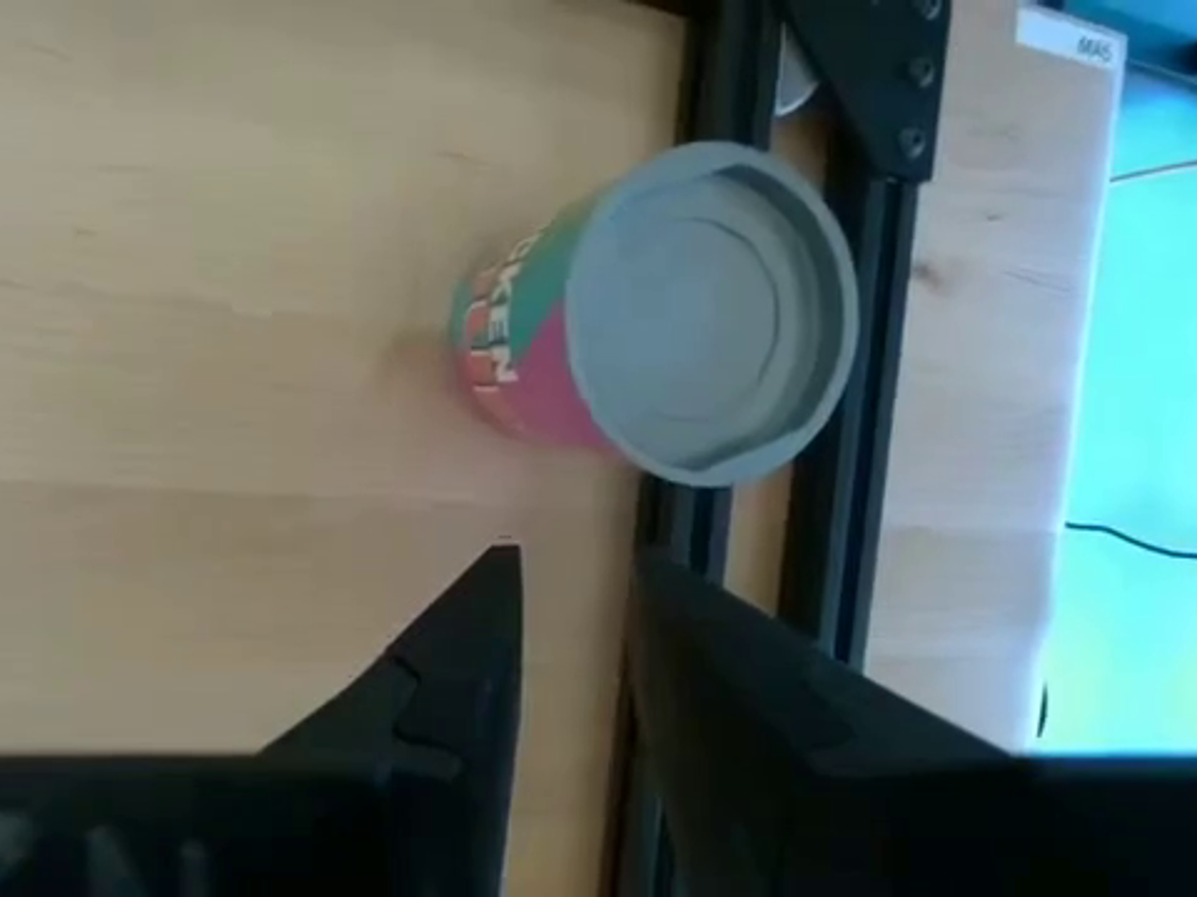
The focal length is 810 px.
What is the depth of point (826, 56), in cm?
23.7
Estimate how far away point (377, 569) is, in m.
0.227
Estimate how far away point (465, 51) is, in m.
0.227
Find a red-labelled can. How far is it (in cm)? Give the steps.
Pixel: (674, 315)
Endpoints: (588, 201), (753, 476)
Apparent size = √((753 − 588)² + (476 − 201)²) = 321 px
Actual size ≈ 6.4 cm
Distance from the camera = focal length × actual size ÷ apparent size = 810 × 6.4 ÷ 321 = 16.1 cm
